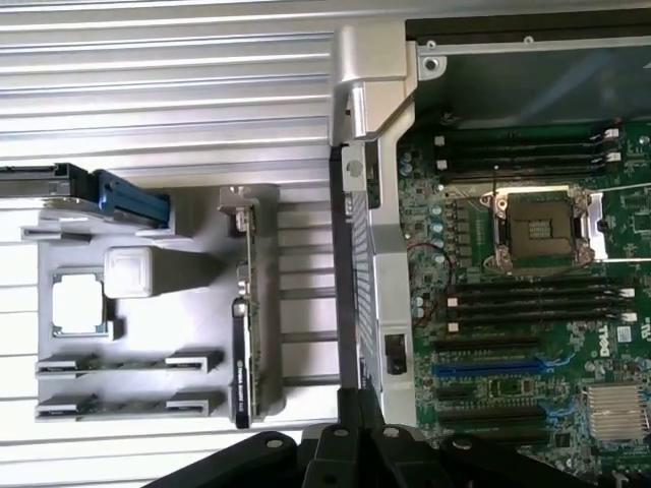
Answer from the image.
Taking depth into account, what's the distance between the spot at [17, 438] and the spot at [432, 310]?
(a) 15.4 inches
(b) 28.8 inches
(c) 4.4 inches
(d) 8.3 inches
a
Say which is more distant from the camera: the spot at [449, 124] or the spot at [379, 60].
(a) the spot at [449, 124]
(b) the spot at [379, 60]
a
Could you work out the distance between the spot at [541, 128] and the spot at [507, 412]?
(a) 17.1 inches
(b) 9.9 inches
b
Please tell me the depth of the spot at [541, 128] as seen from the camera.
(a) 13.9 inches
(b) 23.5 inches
a
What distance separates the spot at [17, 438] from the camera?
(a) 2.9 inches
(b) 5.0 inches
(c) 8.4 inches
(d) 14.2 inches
d
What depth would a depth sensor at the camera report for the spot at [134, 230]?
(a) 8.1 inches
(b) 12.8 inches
b
